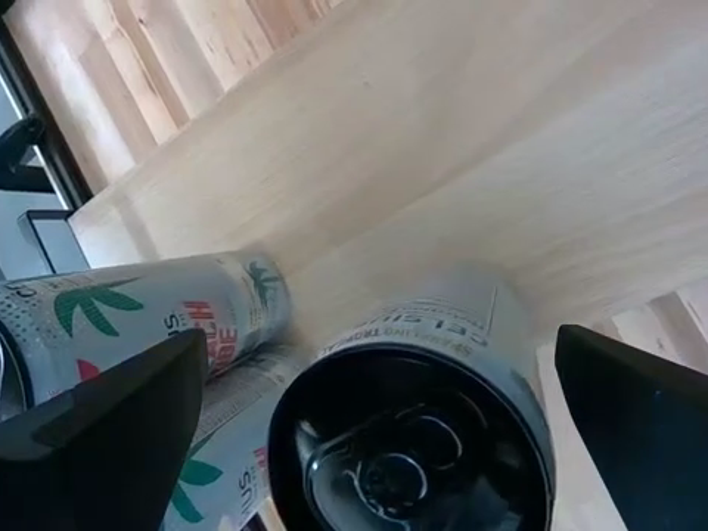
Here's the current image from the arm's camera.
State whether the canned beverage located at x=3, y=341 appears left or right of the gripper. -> left
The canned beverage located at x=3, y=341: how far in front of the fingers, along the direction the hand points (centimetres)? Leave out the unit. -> 1.1
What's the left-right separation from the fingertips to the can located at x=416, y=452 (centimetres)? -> 0.4 to the right
